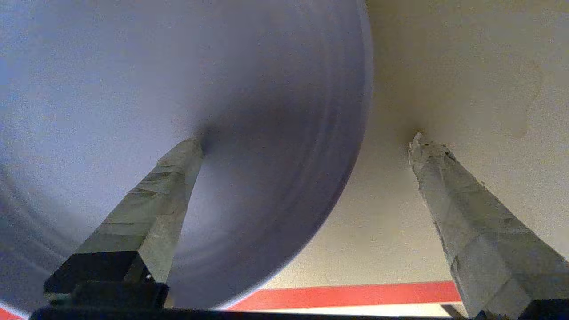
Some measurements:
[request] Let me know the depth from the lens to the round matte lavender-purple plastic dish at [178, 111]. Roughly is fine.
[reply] 6 in.
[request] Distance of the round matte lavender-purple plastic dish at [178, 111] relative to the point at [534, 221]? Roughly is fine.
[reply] Approximately 7 in.
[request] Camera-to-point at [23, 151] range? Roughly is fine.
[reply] The camera is 5 in from the point at [23, 151].
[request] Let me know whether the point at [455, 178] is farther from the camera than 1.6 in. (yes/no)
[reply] yes
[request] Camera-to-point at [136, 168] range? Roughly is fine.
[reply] About 6 in from the camera.
